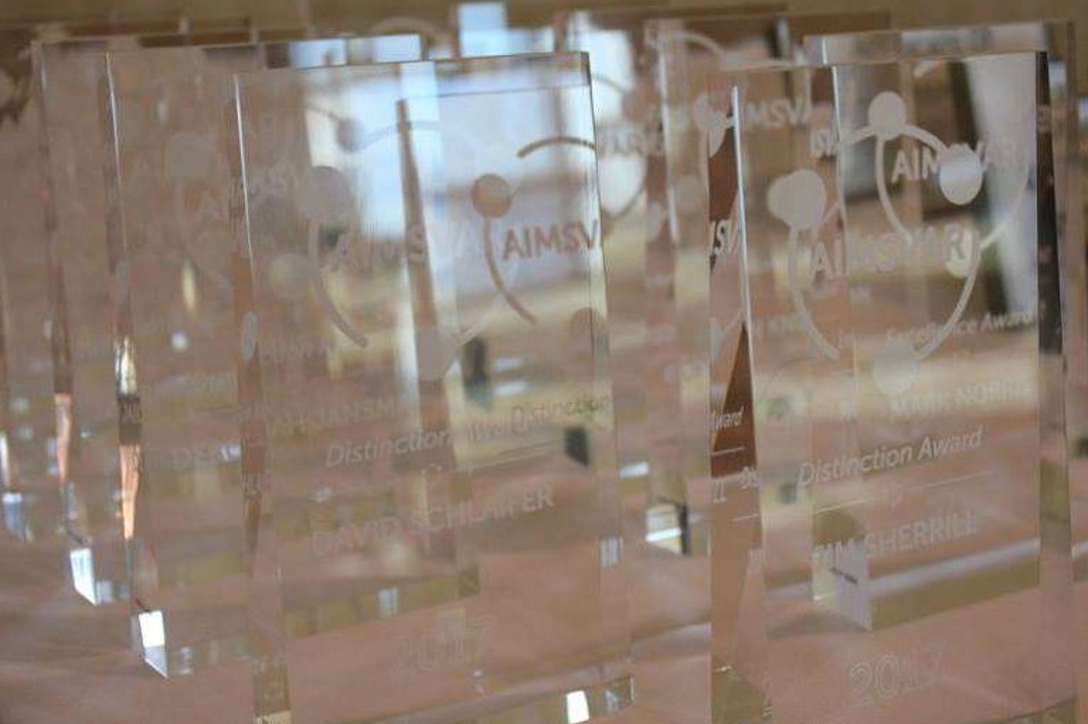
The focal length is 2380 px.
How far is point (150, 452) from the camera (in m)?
0.723
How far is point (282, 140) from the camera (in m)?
0.597
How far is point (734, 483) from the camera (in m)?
0.600
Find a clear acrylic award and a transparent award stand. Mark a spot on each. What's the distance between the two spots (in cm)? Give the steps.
Clear acrylic award: pixel (85, 303), depth ~ 81.4 cm
Transparent award stand: pixel (187, 330), depth ~ 75.0 cm
Offset across the image ~ 4.6 cm
Depth offset = 81.4 - 75.0 = 6.4 cm
Straight-line distance = sqrt(offset across the image**2 + depth offset**2) = sqrt(4.6**2 + 6.4**2) = 7.9 cm
